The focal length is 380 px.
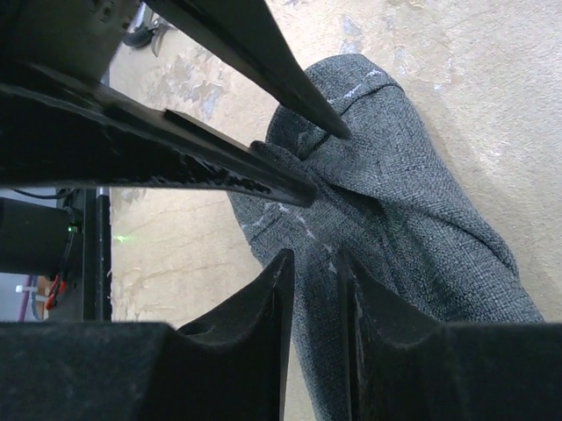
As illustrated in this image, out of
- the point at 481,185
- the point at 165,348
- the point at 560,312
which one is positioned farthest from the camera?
the point at 481,185

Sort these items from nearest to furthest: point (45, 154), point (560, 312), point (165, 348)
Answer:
point (165, 348) < point (45, 154) < point (560, 312)

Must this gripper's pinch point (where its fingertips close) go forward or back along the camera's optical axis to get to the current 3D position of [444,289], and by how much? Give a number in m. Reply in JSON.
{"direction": "back", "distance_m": 0.033}

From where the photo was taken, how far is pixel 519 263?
0.117 metres

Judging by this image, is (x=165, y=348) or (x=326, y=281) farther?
(x=326, y=281)

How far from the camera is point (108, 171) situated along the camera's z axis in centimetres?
8.4

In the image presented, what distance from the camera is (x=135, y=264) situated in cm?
30.3

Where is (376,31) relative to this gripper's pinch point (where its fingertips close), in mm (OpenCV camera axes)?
(33, -106, 35)

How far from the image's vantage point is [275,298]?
0.096 meters

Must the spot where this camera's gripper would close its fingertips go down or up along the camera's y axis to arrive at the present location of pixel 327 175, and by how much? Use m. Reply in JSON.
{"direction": "up", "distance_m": 0.031}

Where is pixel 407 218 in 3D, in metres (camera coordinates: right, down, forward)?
(0.043, 0.003, 0.127)

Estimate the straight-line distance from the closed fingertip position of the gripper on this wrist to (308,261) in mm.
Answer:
7

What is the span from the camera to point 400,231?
0.130m

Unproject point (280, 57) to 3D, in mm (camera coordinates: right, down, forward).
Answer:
(0, -38, 96)

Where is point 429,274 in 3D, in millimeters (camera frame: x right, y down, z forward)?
(49, 21, 120)

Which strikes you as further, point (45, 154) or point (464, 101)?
point (464, 101)

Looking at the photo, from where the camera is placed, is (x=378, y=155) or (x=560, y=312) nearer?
(x=560, y=312)

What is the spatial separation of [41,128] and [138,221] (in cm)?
25.7

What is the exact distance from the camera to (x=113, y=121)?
8.0cm

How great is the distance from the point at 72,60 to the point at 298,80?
60mm

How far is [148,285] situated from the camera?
0.922ft

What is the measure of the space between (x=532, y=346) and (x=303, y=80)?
0.089 meters

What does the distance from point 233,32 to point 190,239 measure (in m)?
0.186

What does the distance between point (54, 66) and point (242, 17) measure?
0.050 m

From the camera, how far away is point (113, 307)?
0.312 meters

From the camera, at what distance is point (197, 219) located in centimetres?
25.6
